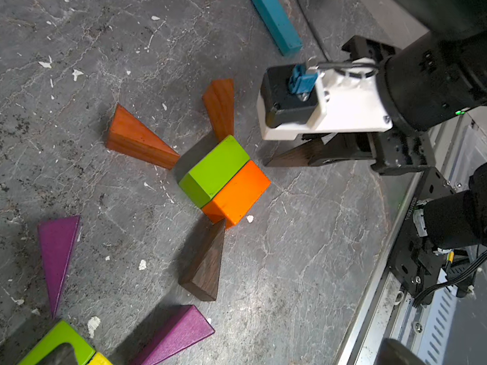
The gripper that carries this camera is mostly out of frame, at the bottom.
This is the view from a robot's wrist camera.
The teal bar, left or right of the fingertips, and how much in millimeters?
From here, 64 millimeters to the right.

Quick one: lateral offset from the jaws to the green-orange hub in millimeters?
Approximately 8 millimeters to the left.

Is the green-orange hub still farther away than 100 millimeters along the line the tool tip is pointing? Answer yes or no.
Yes.

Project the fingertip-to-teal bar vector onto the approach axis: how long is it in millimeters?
It's 378 millimeters.

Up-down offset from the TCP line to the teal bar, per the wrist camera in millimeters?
Estimate: 94 millimeters up.

